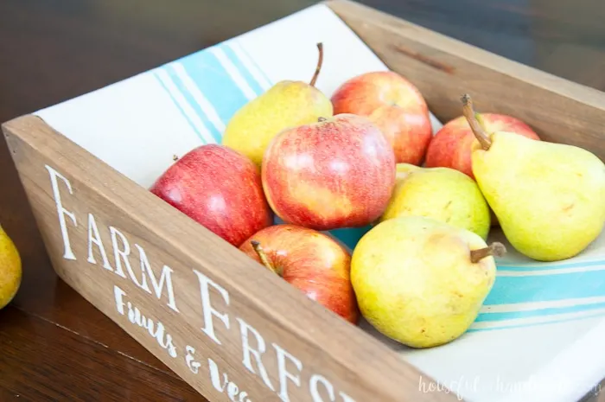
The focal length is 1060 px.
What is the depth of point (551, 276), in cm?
54.8
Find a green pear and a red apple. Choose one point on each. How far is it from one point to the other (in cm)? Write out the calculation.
Green pear: at (422, 279), depth ~ 50.6 cm
Red apple: at (329, 173), depth ~ 55.6 cm
Difference in the image plane ~ 6.8 cm
Depth difference = 55.6 - 50.6 = 5.0 cm
Straight-line distance = sqrt(difference in the image plane**2 + depth difference**2) = sqrt(6.8**2 + 5.0**2) = 8.4 cm
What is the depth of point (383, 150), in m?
0.568
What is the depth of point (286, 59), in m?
0.710
